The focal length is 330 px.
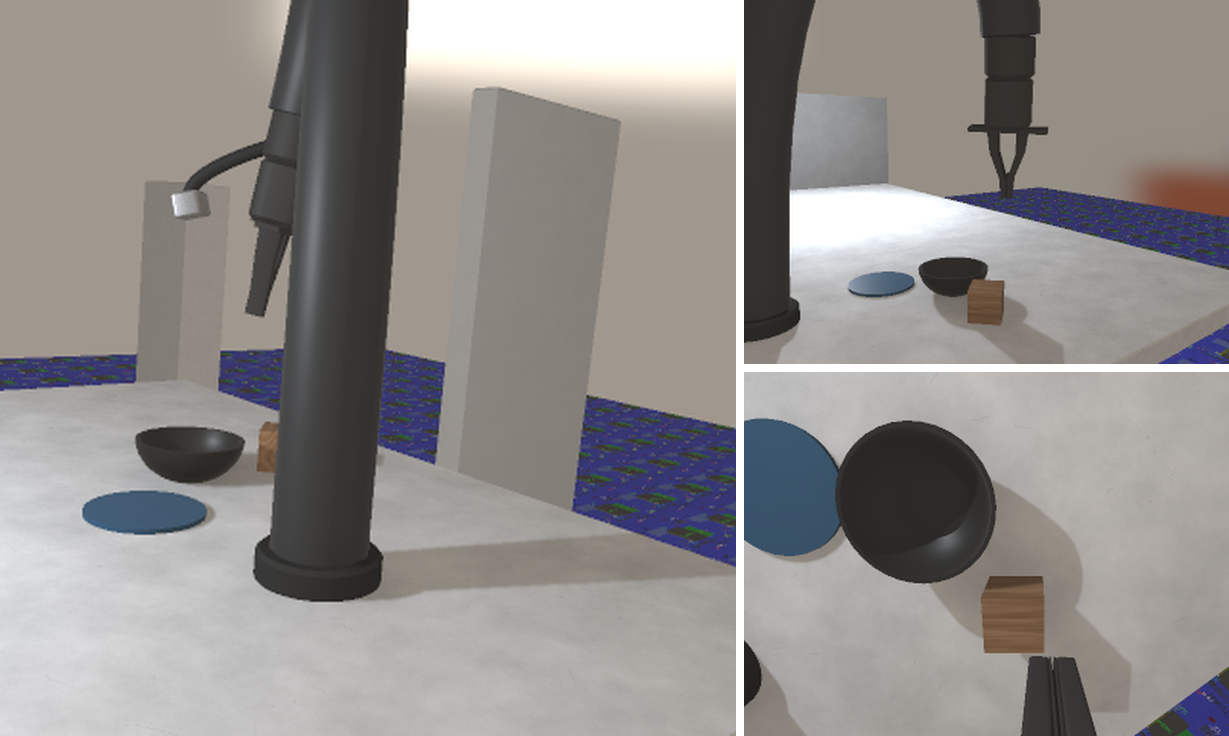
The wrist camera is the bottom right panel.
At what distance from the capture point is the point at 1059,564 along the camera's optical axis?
0.243m

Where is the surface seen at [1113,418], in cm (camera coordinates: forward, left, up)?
(21.1, -8.5, 9.1)

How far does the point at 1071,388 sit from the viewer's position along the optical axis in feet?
0.689

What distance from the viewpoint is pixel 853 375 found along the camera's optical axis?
0.230m

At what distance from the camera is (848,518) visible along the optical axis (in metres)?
0.224

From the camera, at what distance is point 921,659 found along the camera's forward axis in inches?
11.15

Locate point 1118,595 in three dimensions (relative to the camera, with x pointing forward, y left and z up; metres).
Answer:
(0.243, -0.103, -0.032)

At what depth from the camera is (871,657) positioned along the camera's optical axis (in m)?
0.290

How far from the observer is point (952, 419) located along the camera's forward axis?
0.747 feet

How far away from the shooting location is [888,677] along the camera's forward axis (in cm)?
29.3

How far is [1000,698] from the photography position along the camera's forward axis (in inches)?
11.13
